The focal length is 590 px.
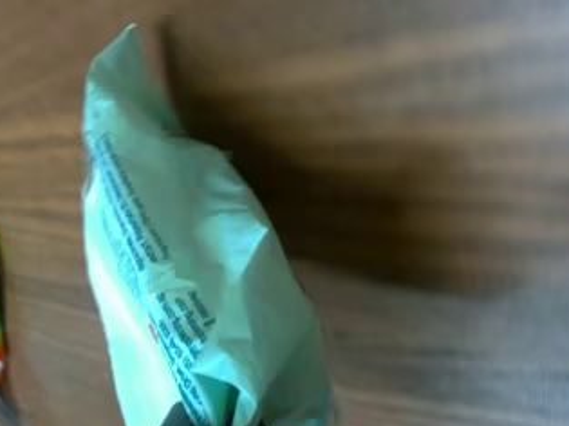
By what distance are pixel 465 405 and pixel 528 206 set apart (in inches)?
2.16

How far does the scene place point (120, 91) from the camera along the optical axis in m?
0.13

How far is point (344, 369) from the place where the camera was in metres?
0.17

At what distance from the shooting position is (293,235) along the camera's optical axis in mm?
162

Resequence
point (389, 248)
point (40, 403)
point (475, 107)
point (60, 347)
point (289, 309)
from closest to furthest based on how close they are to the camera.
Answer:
point (289, 309) → point (475, 107) → point (389, 248) → point (60, 347) → point (40, 403)

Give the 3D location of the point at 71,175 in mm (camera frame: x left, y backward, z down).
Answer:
(81, -214, -14)

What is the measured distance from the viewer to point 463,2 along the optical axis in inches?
4.64

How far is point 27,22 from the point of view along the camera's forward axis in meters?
0.20

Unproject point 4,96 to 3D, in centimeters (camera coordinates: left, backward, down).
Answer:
(11.2, -22.2, -4.7)

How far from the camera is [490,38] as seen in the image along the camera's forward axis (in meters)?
0.12

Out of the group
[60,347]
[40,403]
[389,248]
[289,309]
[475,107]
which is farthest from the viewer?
[40,403]

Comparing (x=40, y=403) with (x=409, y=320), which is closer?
(x=409, y=320)

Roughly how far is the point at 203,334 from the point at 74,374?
8.20 inches

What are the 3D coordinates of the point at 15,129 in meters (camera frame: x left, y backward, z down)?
(0.109, -0.225, -0.034)

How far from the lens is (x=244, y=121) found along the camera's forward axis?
0.517 ft

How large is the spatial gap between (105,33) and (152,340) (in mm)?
116

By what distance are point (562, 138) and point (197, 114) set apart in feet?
0.30

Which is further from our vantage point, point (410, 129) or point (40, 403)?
point (40, 403)

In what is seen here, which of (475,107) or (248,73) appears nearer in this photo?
(475,107)

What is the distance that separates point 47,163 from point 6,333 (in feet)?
0.43

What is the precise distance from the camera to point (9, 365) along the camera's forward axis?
1.032ft

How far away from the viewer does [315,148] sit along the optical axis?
0.15m

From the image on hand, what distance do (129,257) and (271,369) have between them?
0.03m
